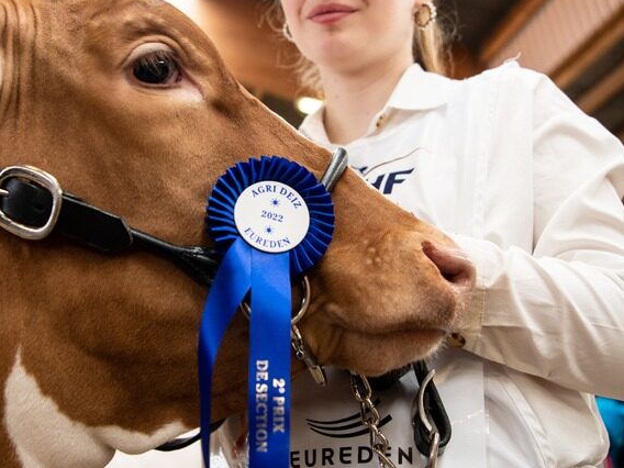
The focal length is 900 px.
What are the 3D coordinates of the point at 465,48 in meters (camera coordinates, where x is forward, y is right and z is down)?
(9.26, 1.56, -1.90)

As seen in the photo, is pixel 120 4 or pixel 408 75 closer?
pixel 120 4

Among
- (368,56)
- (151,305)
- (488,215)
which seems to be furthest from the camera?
(368,56)

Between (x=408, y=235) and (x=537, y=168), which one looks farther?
(x=537, y=168)

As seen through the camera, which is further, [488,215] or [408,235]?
[488,215]

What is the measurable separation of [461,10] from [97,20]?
7952mm

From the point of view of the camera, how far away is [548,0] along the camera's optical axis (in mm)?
8387

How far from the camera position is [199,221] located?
1.25 meters

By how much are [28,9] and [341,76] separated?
2.34ft

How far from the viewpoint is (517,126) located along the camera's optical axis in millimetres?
1508

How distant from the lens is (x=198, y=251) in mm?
1234

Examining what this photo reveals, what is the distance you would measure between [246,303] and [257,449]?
194 millimetres

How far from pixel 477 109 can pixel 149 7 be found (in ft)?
1.99

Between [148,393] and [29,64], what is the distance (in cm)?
52

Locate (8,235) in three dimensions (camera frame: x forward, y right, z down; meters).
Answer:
(1.23, -0.43, 0.00)

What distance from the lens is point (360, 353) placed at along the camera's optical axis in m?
1.23

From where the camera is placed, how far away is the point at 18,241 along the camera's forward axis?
1234 mm

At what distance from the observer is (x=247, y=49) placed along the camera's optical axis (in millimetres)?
8710

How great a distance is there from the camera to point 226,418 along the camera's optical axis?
142 cm

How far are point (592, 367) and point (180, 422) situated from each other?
1.92ft

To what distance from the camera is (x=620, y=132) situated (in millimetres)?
12034

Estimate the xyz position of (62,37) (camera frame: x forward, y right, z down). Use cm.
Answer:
(133, -38, -30)

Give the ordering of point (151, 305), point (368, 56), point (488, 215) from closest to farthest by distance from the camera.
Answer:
point (151, 305), point (488, 215), point (368, 56)
